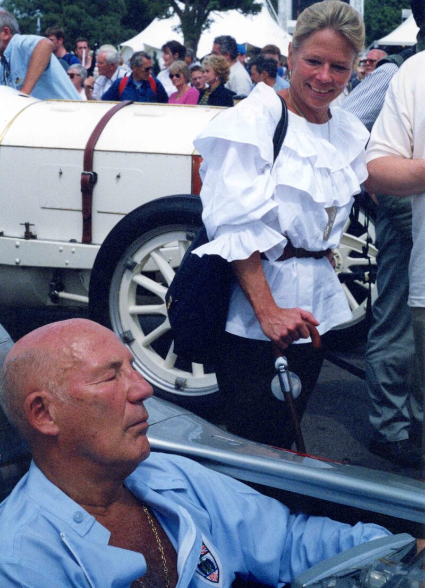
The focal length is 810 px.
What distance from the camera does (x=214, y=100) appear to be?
7.75 metres

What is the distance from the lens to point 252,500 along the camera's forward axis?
1.86 metres

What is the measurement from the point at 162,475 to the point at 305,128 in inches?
39.0

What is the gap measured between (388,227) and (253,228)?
1.53 m

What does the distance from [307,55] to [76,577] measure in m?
1.42

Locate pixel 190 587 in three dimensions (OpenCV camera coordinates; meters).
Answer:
(-0.04, 0.59, 1.65)

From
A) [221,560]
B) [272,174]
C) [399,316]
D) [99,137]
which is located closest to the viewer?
[221,560]

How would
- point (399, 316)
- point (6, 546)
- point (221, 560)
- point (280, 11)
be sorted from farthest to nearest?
point (280, 11), point (399, 316), point (221, 560), point (6, 546)

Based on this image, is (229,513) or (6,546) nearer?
(6,546)

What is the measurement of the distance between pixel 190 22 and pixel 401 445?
1032 inches

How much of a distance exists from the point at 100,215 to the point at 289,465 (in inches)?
104

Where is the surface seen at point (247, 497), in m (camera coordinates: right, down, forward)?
(0.08, 0.47, 1.86)

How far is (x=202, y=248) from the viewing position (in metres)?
2.11

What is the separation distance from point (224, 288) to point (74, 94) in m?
3.98

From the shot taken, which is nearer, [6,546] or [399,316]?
[6,546]

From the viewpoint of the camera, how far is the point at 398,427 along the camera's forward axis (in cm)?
363

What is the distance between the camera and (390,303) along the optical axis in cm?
353

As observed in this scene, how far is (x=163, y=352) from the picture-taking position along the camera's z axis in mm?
4852

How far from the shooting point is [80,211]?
4.27 meters

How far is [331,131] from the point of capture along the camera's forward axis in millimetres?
2297

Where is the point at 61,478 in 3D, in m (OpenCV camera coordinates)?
(-0.30, 0.37, 1.62)

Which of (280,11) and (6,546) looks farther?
(280,11)

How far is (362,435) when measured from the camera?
3951 millimetres
